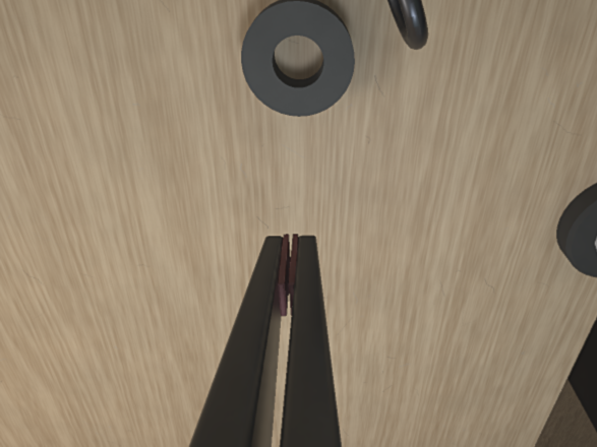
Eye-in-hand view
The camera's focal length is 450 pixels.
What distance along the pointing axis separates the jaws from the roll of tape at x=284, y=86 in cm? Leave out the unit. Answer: 17.3
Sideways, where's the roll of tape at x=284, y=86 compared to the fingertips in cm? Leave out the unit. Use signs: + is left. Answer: +1.4
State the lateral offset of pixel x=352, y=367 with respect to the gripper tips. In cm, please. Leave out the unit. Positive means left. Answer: -4.0
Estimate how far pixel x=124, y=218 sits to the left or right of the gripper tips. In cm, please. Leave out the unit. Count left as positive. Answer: +14.7
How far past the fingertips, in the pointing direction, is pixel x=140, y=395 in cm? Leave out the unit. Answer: 18.9
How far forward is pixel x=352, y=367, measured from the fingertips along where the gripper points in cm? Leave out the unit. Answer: 19.0
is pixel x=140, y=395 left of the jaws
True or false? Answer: true
